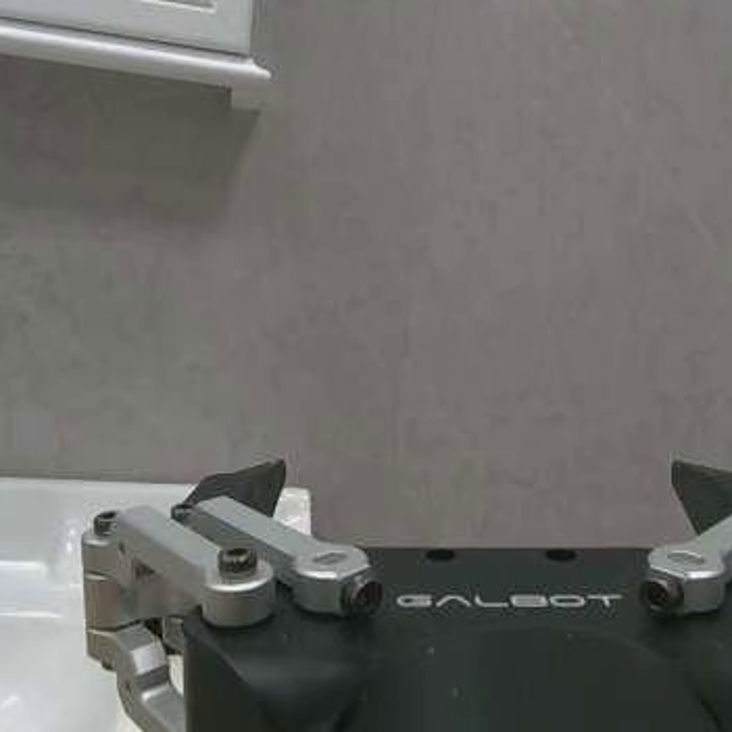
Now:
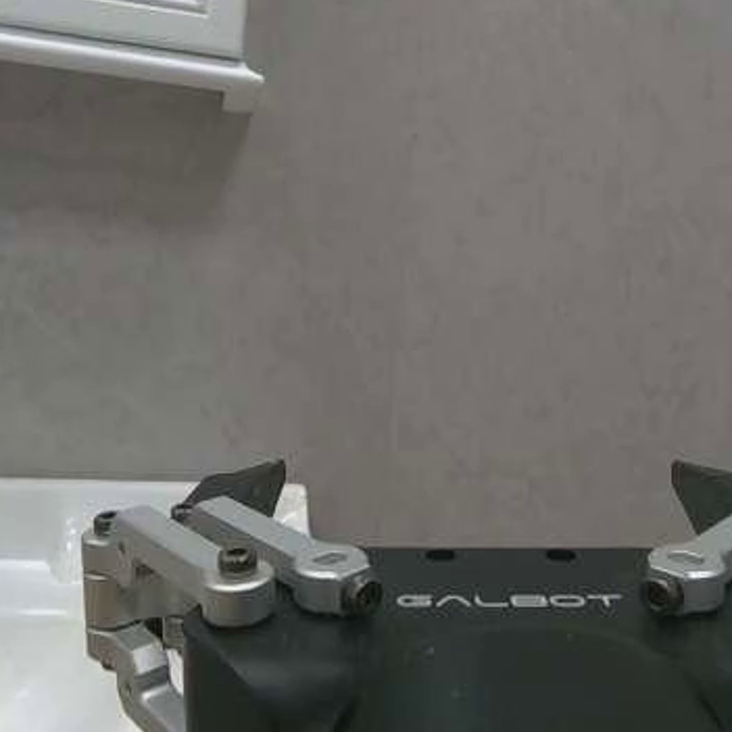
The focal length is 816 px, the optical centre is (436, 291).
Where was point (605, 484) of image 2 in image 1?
[616, 494]
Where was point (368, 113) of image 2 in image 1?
[377, 112]
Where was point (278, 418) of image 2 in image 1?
[283, 420]
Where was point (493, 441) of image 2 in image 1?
[501, 447]
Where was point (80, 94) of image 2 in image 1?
[87, 91]
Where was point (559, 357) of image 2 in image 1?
[570, 363]
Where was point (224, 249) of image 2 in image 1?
[230, 248]
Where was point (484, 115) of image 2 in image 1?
[496, 116]
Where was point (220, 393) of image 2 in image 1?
[224, 394]
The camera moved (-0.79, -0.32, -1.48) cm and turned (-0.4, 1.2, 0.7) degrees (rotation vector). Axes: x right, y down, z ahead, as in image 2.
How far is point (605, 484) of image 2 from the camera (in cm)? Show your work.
Same point in image 1: (616, 494)
Lens distortion: small
Corrected for the turn = (616, 494) rotated by (0.4, -1.2, -0.7) degrees = (600, 485)
Shift in x = 600 - 605 = -5 px, too small to triangulate
Depth ≈ 92.9 cm
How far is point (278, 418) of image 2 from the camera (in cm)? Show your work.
Same point in image 1: (283, 420)
Lens distortion: small
Corrected for the turn = (283, 420) rotated by (0.4, -1.2, -0.7) degrees = (267, 417)
Shift in x = 267 - 278 = -11 px
Pixels from centre = 267 - 436 = -169 px
Depth = (focal length × move right - pixels from centre × move ahead) / shift = (816 × (-0.79) - (-169) × (-1.48)) / (-11) = (-644.64 - 250.12) / (-11) = -894.76 / (-11) = 81.3 cm
